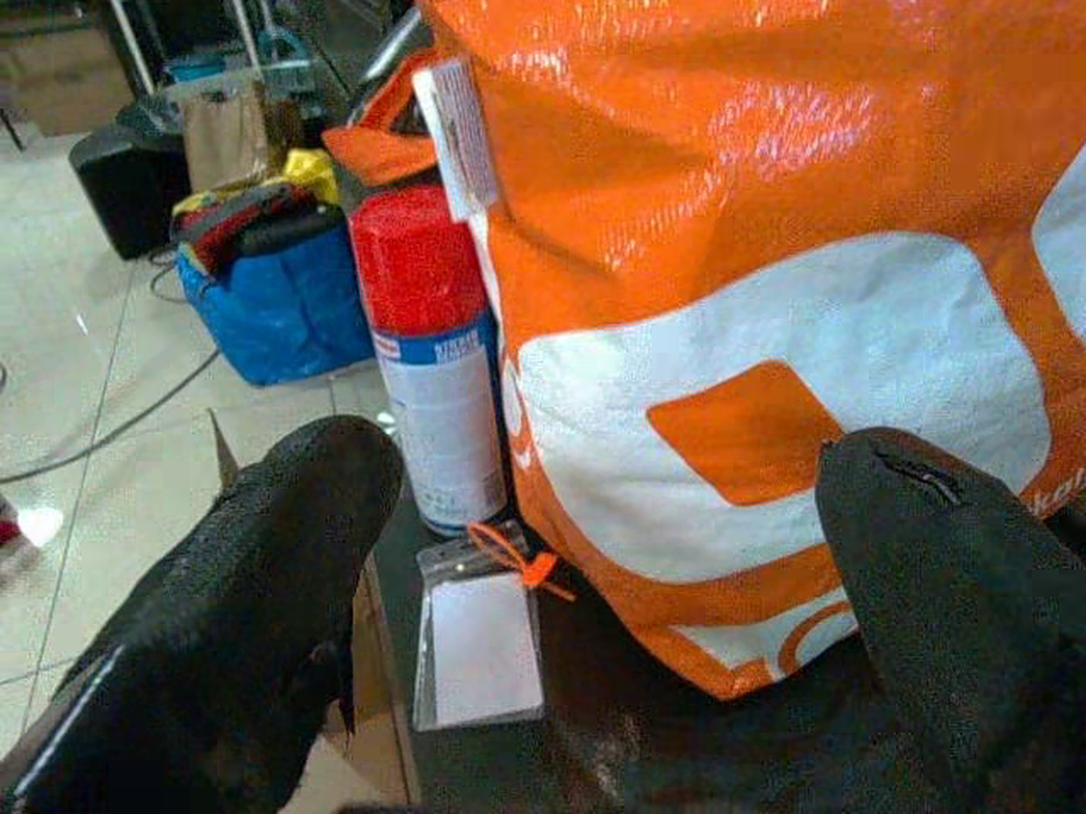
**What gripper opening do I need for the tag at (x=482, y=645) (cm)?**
Around 6.4 centimetres across.

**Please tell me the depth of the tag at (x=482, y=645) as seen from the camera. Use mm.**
367 millimetres, roughly.

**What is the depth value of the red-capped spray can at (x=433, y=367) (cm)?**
Roughly 33.8 centimetres.

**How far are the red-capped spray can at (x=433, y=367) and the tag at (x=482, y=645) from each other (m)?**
Estimated: 0.151 metres.

